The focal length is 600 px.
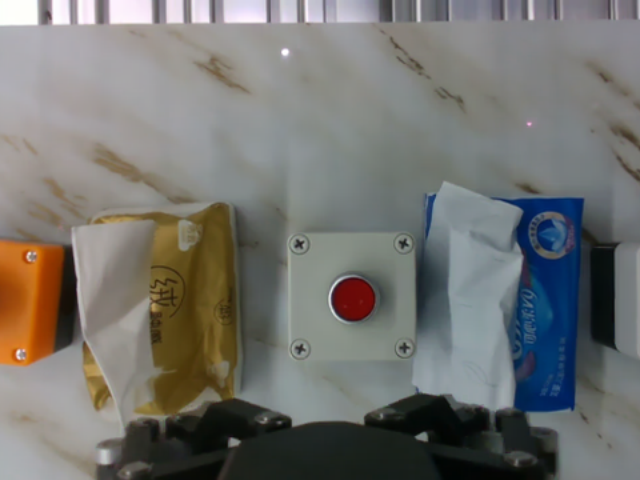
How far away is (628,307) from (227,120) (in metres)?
0.290

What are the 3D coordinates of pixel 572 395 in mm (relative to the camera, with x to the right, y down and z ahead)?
(162, 100, 384)

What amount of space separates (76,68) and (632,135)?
394 millimetres

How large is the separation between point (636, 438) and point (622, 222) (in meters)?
0.154

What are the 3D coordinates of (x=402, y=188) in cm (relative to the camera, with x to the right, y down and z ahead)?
(5.8, -3.6, 42.5)

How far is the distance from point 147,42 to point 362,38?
0.493ft

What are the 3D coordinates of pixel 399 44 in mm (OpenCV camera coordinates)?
(56, -138, 424)

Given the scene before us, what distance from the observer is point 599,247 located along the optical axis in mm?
411

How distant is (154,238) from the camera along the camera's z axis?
0.360m

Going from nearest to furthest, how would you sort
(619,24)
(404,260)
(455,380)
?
(404,260), (455,380), (619,24)

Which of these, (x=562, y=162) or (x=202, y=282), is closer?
(x=202, y=282)

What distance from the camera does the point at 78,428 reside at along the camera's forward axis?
1.401ft

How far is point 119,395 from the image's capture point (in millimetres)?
332

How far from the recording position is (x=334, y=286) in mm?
331

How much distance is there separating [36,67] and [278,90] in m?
0.168

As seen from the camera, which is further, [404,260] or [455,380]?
[455,380]

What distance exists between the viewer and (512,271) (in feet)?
1.175

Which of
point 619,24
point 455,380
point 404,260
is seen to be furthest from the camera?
point 619,24

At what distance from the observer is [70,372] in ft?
1.401

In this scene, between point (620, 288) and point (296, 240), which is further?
point (620, 288)

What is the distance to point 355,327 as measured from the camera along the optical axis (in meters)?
0.341

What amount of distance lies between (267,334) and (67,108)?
8.27 inches

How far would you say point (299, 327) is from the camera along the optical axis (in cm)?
34.3
